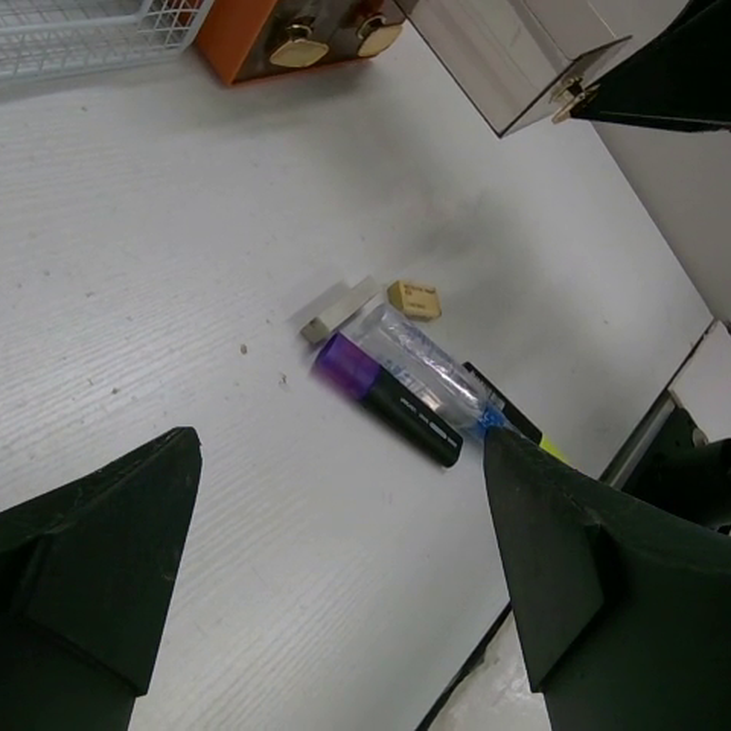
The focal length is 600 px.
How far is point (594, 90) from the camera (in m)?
0.302
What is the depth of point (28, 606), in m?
0.074
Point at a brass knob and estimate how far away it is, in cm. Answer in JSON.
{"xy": [297, 52], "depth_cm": 37.2}
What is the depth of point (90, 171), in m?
0.301
